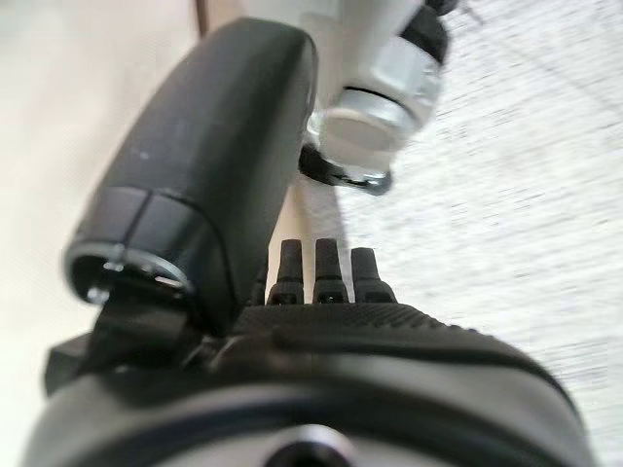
**Estimate depth: point 488,301. Give it in cm. Number only.**
51.3

**How far are point 488,301 and point 508,30 from each other? Give it in cm. Number only.**
46.0

**Seen from the camera, which is farther off, point 593,356 or point 59,47?**
point 593,356

**Tell me the distance between the camera and point 360,237. Give it in cm. Number only.**
56.7

**How far off is point 508,30 from whoever took this picture? Give it in cm. Number only.**
49.1

**Tell me the distance between the camera and point 396,173. Give it in cm. Number only.**
54.5

